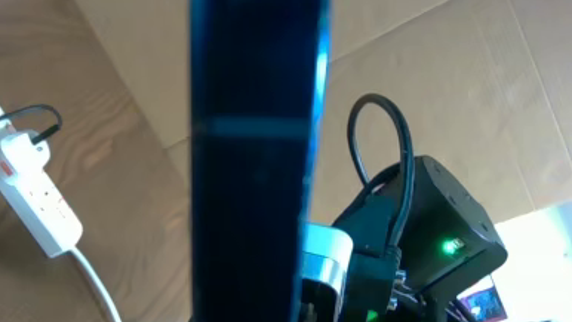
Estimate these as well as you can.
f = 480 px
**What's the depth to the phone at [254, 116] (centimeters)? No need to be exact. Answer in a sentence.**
The z-distance from the camera to the phone at [254, 116] is 4 cm.

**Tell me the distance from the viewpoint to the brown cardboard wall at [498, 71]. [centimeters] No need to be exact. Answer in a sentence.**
The distance between the lens and the brown cardboard wall at [498, 71] is 82 cm.

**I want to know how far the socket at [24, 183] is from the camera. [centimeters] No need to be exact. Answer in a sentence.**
The depth of the socket at [24, 183] is 53 cm.

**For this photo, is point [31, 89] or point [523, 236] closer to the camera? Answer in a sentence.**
In the comparison between point [31, 89] and point [523, 236], the closer to the camera is point [31, 89].

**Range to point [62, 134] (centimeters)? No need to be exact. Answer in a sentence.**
From where the picture was taken, point [62, 134] is about 68 cm away.

